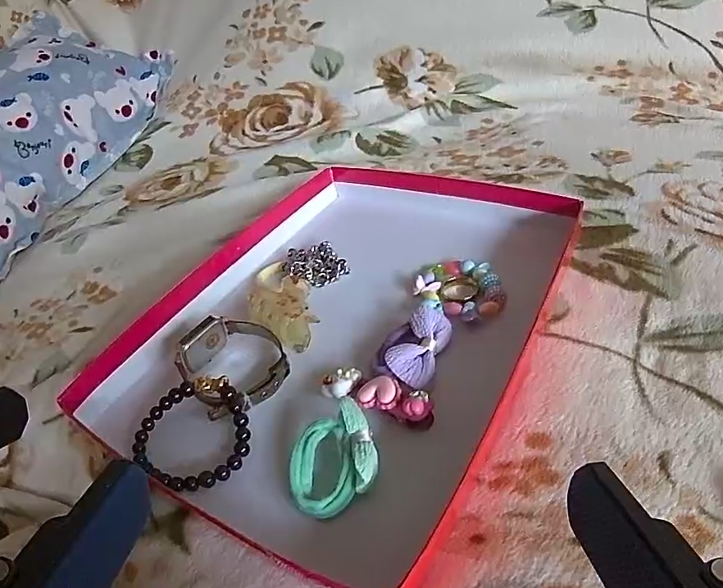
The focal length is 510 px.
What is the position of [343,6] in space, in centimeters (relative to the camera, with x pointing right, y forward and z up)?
(-2.1, 57.0, 36.8)

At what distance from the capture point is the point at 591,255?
319 mm

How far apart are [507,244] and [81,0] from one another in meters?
0.88

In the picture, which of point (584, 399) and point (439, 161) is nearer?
point (584, 399)

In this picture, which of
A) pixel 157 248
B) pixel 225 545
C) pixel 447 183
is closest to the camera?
pixel 225 545

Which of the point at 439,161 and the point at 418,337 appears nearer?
the point at 418,337

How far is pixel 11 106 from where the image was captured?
52.8 cm

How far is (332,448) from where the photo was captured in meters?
0.21

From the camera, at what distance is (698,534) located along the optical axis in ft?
0.47

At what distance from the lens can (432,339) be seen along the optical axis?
10.02 inches

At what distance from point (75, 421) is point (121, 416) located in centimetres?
3.5

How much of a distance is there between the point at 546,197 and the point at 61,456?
370 millimetres

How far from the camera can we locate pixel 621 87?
496 mm

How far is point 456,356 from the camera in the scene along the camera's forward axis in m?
0.26

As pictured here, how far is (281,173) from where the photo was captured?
1.811ft

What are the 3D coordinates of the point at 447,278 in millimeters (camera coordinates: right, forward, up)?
(53, 310, 10)

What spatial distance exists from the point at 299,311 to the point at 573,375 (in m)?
0.15

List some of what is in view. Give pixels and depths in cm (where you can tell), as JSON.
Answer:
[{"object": "green hair tie", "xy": [333, 453]}, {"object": "purple bow", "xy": [415, 346], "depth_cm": 25.1}, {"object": "shallow red box", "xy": [492, 418]}, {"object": "black bead bracelet", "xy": [191, 439]}, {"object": "watch", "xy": [229, 353], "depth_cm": 29.2}]
